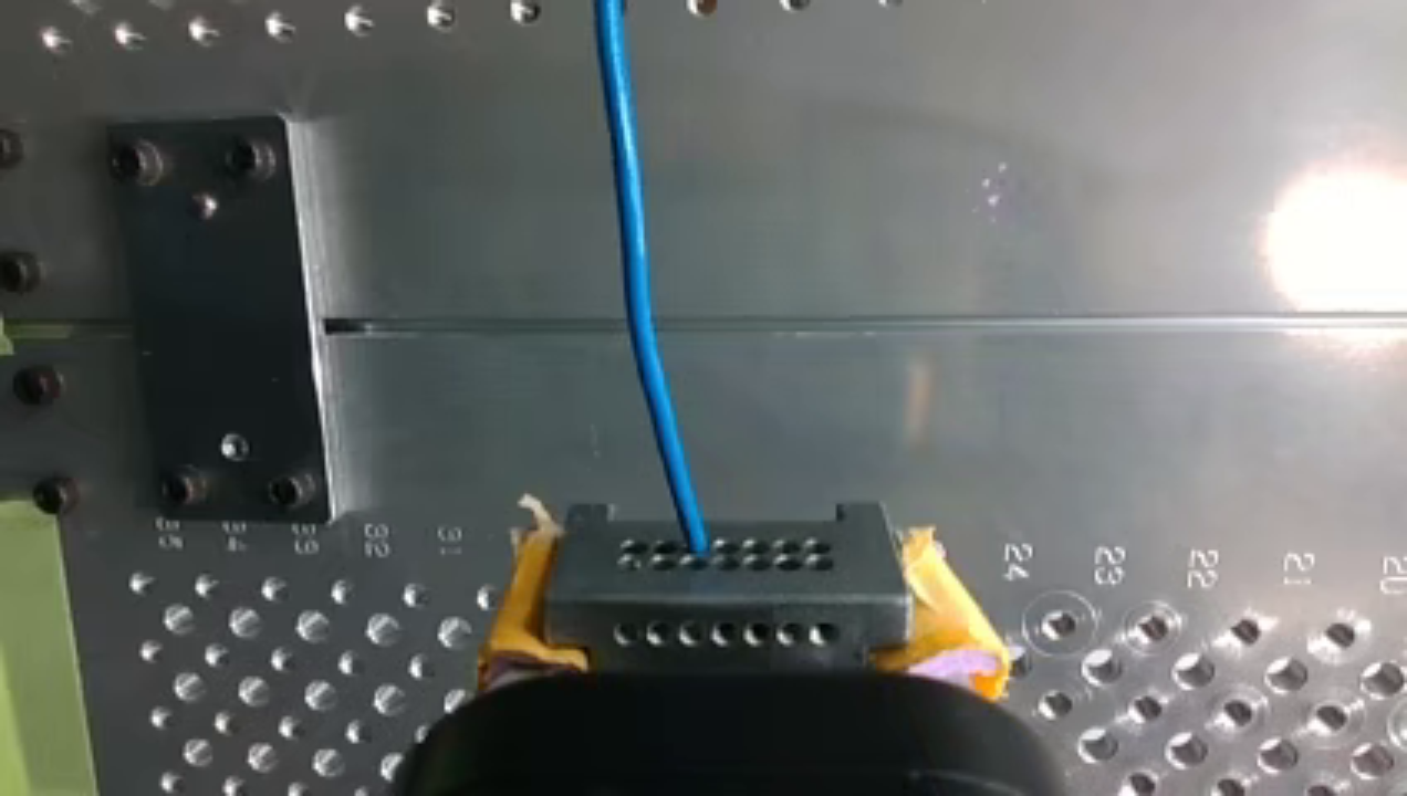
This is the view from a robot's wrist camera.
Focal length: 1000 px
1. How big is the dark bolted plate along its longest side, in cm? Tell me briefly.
Probably 9.9 centimetres.
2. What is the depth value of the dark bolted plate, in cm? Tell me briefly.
About 24.8 centimetres from the camera.
